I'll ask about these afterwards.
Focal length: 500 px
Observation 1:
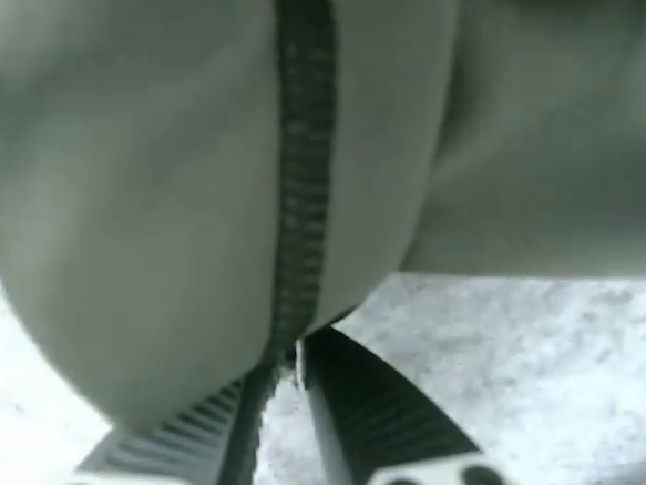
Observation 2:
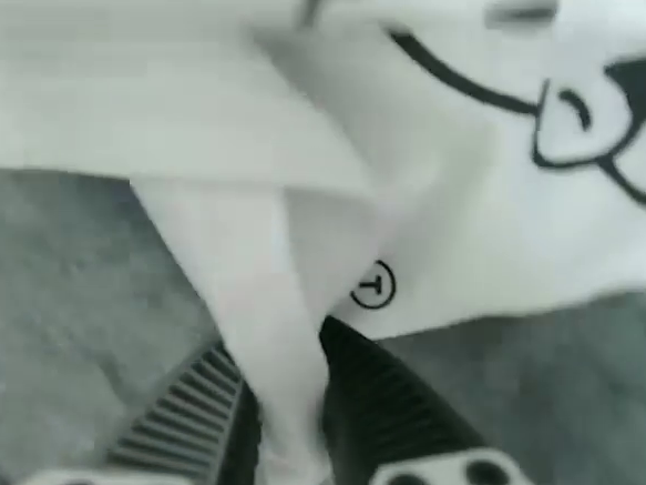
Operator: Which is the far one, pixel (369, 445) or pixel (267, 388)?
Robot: Pixel (267, 388)
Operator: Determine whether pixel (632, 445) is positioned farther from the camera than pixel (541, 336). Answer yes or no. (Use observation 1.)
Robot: Yes
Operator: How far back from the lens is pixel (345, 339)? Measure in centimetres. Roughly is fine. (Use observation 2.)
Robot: 15 centimetres
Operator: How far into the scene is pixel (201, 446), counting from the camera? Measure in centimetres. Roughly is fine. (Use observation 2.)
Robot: 11 centimetres
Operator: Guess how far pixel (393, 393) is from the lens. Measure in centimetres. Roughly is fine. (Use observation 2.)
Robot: 13 centimetres
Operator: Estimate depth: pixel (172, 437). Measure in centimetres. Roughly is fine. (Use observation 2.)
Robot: 11 centimetres
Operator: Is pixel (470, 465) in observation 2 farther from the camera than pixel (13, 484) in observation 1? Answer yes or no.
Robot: No
